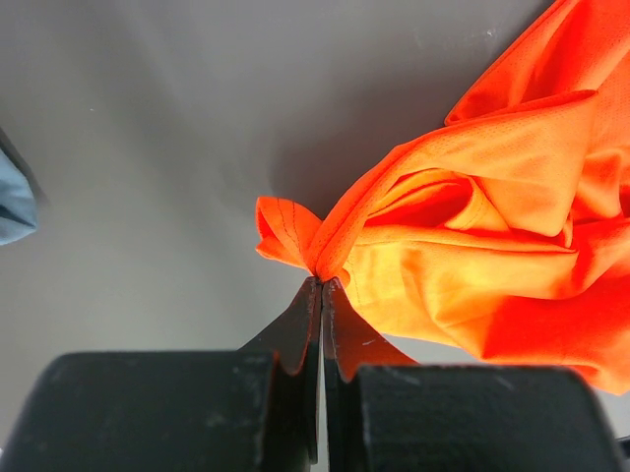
In terms of distance to the camera, between the point at [609, 444] and the grey-blue shirt at pixel [12, 202] the larger belongs to the grey-blue shirt at pixel [12, 202].
A string stretched from the point at [298, 32] to the grey-blue shirt at pixel [12, 202] would measure 174 mm.
Between the point at [183, 39] and the point at [32, 183], the nearer to the camera turns out to be the point at [183, 39].
Seen from the camera, the point at [298, 32] lies at a depth of 183 mm.
The distance separating the point at [335, 131] and the point at [32, 183] is roughly 171 mm.
The range from the camera to the point at [335, 131] is 208 mm.
The distance of the point at [609, 444] from the point at [183, 39] is about 207 mm.
